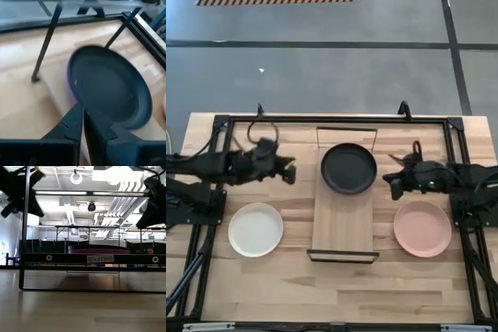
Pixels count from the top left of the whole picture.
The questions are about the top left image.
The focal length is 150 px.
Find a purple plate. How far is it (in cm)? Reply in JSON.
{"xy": [69, 82], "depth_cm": 26.1}
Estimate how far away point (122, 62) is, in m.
0.353
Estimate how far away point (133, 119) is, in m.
0.288
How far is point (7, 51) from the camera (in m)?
0.332
